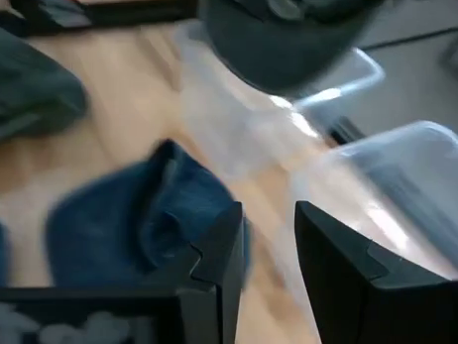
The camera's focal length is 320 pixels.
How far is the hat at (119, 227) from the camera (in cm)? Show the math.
Real span ~ 20.5 cm
Opposite edges: (52, 277), (203, 167)
Apparent span = sqrt((203 - 52)**2 + (277 - 167)**2) = 187 px
Distance from the camera = focal length * real span / apparent span = 320 * 20.5 / 187 = 35.1 cm
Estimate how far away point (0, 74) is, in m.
0.436
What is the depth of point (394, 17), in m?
3.303
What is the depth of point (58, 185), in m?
0.398
